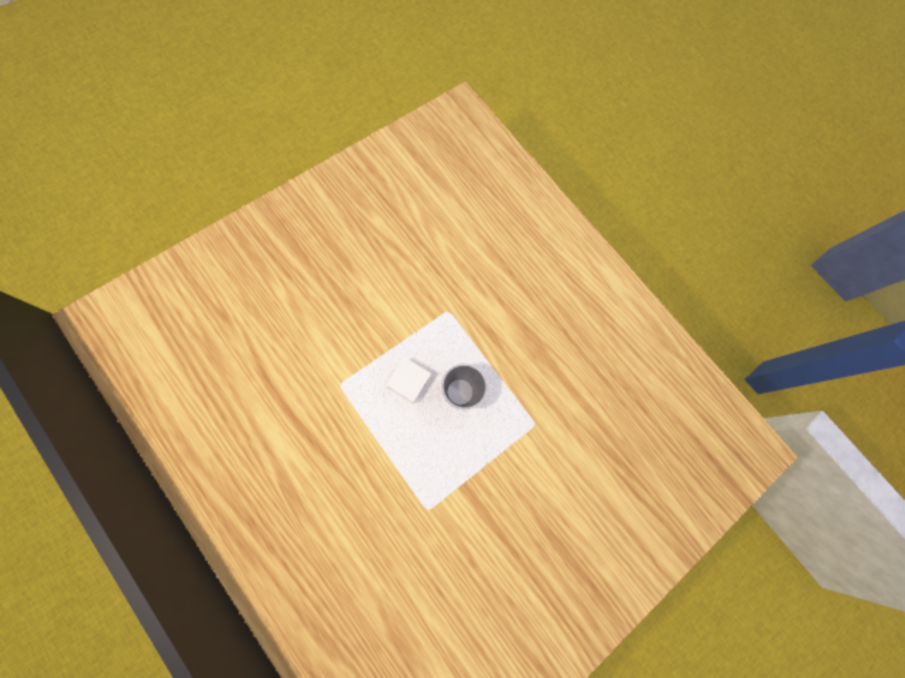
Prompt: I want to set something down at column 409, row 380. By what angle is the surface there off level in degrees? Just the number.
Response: 0

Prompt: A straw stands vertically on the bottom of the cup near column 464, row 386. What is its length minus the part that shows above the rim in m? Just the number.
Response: 0.075

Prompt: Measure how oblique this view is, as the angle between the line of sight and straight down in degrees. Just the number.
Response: 16

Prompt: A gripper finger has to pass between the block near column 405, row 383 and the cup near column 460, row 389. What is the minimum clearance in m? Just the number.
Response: 0.031

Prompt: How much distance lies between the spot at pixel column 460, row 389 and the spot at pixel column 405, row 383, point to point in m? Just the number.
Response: 0.125

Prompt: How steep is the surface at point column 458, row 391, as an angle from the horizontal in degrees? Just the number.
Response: 1

